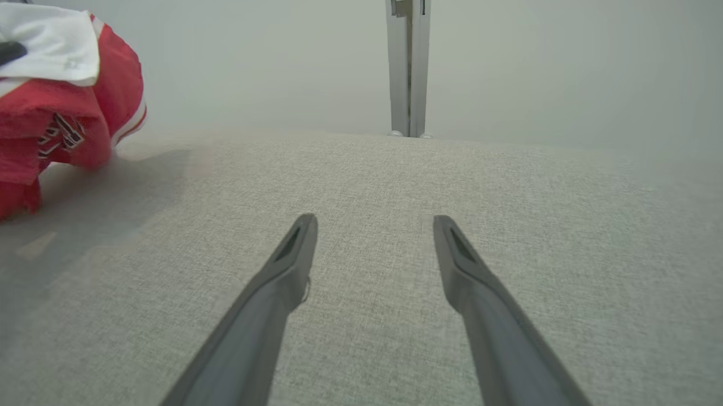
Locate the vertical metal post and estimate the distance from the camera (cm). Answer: [401, 57], 56.6 centimetres
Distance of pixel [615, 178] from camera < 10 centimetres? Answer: nope
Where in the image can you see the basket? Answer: I can't tell, because I don't see any basket.
